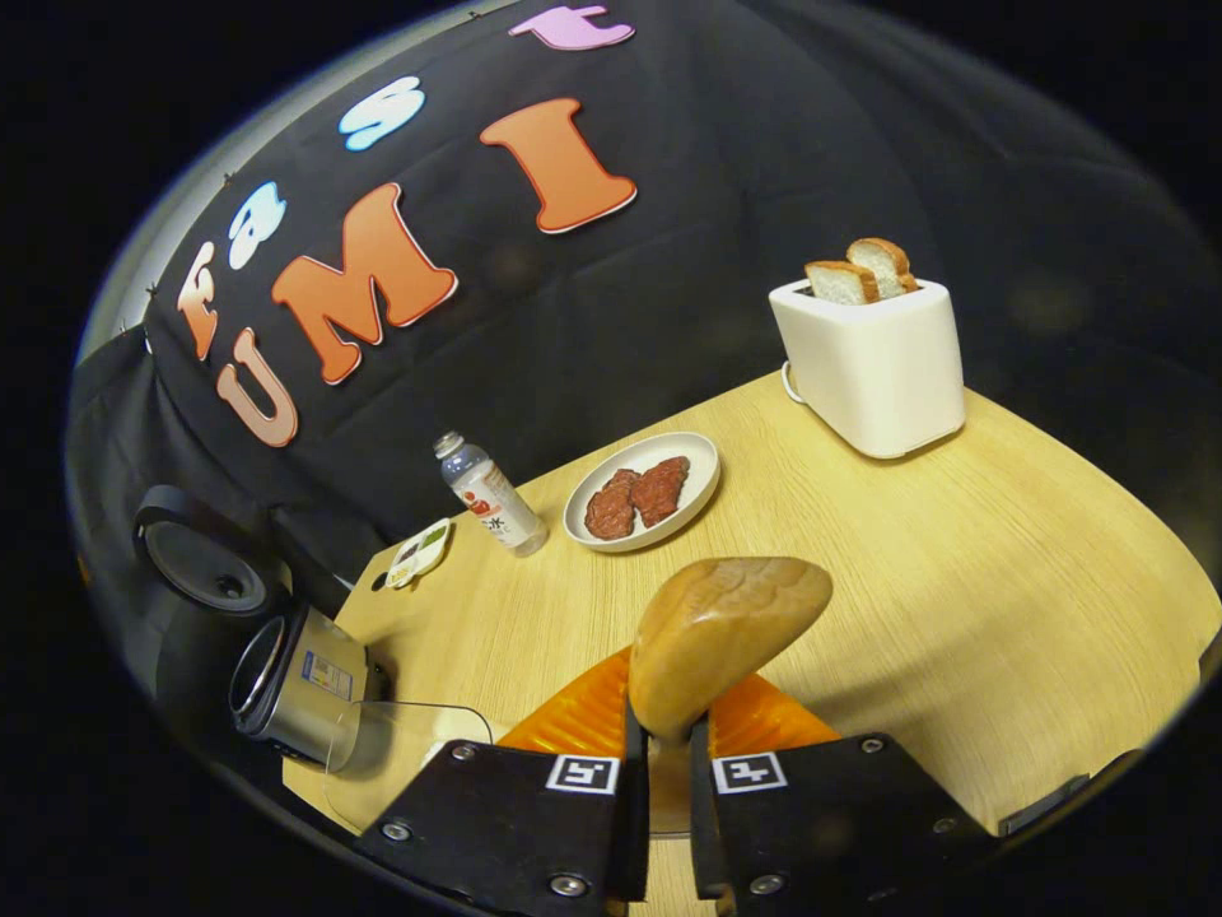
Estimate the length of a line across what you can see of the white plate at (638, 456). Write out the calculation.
Physical size ≈ 20.8 cm
Edge pixels: (567, 531), (718, 456)
Size in pixels = √((718 − 567)² + (531 − 456)²) = 169 px
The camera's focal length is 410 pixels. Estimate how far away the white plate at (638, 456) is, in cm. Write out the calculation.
Depth = focal length × physical size ÷ size in pixels = 410 × 20.8 ÷ 169 = 50.5 cm
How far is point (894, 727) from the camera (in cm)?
16.0
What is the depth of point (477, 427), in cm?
70.2
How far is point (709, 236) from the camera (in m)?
0.539
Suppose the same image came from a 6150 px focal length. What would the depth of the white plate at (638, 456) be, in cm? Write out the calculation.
Depth = focal length × physical size ÷ size in pixels = 6150 × 20.8 ÷ 169 = 756.9 cm
